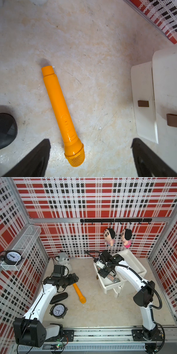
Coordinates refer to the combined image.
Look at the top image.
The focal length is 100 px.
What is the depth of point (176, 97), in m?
0.187
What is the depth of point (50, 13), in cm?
25.5
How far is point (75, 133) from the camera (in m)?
0.243
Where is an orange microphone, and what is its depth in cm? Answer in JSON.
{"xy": [60, 110], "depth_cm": 23.0}
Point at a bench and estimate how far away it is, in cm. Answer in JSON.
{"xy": [86, 45], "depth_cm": 30.2}
